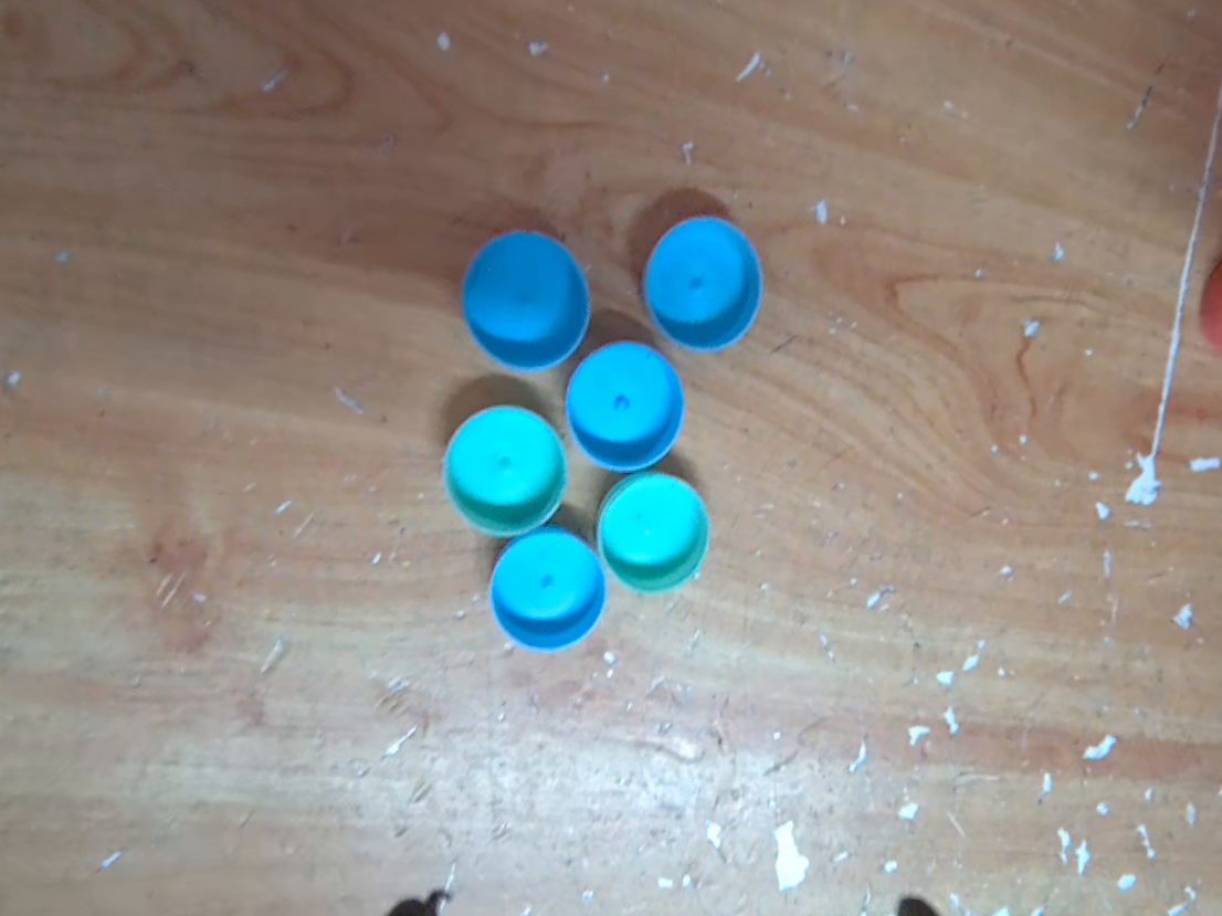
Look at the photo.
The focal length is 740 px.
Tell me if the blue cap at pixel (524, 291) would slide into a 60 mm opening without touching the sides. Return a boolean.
true

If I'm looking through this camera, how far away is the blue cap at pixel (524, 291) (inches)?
6.2 in

